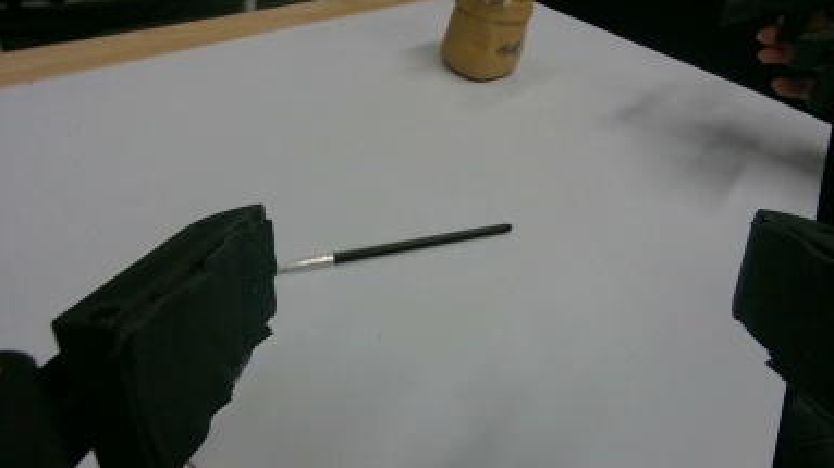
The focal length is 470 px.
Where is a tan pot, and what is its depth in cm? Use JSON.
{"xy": [486, 29], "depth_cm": 43.8}
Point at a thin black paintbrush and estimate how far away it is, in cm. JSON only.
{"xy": [323, 260], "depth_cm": 26.1}
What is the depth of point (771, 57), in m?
0.435
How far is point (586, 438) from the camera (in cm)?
21.1
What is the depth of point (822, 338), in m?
0.072
